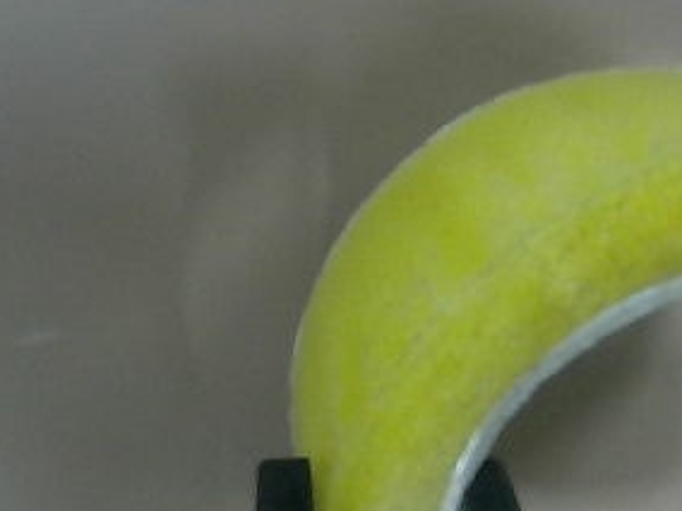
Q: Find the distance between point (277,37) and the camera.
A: 19.3 centimeters
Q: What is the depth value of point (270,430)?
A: 22.5 centimeters
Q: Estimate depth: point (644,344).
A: 22.8 centimeters
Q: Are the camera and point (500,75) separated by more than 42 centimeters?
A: nope
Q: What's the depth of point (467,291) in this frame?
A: 12.8 centimeters
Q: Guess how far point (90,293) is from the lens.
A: 20.8 centimeters
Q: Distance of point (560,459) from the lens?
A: 23.7 centimeters
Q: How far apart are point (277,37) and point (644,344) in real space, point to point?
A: 9.7 centimeters
